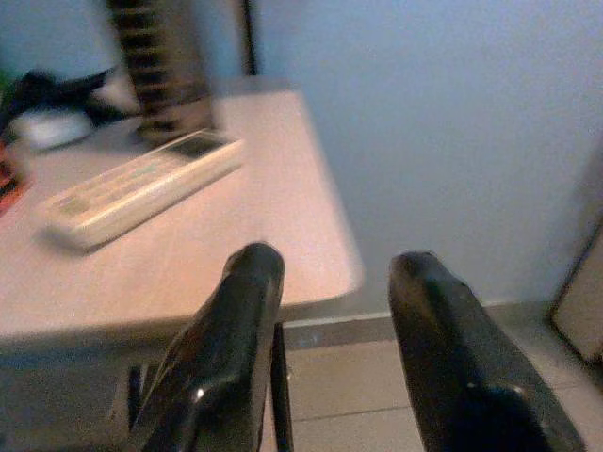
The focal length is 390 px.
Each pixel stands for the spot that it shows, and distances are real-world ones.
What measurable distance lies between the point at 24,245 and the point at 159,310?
11.8 cm

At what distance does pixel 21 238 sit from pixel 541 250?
102.3cm

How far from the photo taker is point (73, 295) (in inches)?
7.84

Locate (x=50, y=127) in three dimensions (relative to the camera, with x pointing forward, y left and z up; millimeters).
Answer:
(355, 237, 95)

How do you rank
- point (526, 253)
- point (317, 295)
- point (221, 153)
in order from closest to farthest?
point (317, 295) → point (221, 153) → point (526, 253)

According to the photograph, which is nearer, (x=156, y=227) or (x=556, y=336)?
(x=156, y=227)

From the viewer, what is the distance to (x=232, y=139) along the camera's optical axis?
1.018 feet

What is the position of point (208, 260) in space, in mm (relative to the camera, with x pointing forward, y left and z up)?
(219, 55, -18)

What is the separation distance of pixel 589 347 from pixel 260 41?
93.5 centimetres

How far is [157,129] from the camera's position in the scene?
0.328m

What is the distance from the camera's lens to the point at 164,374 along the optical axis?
6.1 cm

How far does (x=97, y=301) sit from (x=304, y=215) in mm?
130

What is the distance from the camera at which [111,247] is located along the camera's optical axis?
0.760 feet

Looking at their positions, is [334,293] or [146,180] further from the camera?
[146,180]

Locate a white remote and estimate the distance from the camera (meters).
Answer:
(141, 184), 0.255 meters

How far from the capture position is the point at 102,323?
183 mm

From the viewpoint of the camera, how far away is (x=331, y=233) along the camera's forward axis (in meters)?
0.238

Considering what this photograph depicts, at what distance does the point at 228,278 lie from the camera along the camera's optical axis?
7.9cm
